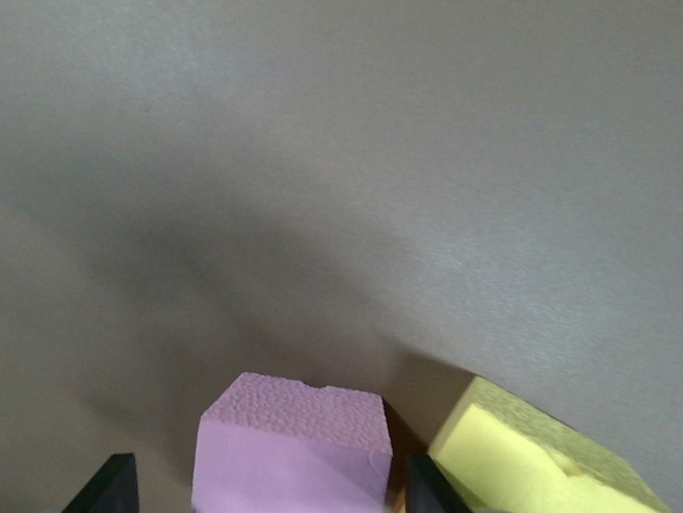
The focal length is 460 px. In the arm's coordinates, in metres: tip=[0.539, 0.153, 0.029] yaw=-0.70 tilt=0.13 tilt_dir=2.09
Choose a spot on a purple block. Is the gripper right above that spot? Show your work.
Purple block: pixel (294, 455)
Going straight down, the gripper lands at: (273, 457)
Offset right in the picture ≈ 0.012 m
Offset up in the picture ≈ 0.012 m
Picture right, in the arm's axes = (cos(yaw), sin(yaw)) = (cos(-0.70), sin(-0.70)) = (0.765, -0.644)
Picture up, in the arm's axes = (-sin(yaw), cos(yaw)) = (0.644, 0.765)
Move = offset right × picture right + offset up × picture up = 0.012 × (0.765, -0.644) + 0.012 × (0.644, 0.765) = (0.017, 0.001) m
Goal = tip + move = (0.539, 0.153) + (0.017, 0.001) = (0.556, 0.154) m
Distance to move = √(0.017² + 0.001²) = 0.017 m
Lined up (within 0.02 m)? 0.017 < 0.02, so yes
